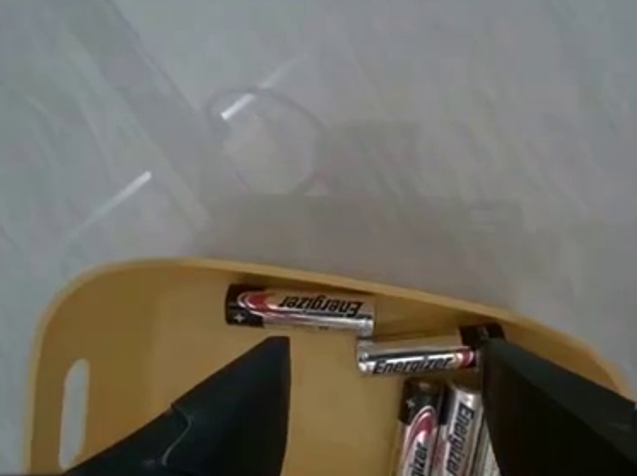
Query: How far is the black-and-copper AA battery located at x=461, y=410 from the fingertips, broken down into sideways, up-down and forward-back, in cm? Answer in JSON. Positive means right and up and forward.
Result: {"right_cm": 3.2, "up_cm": -5.8, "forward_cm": 6.1}
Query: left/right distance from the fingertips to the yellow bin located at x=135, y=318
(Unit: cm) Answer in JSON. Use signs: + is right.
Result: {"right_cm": -7.8}
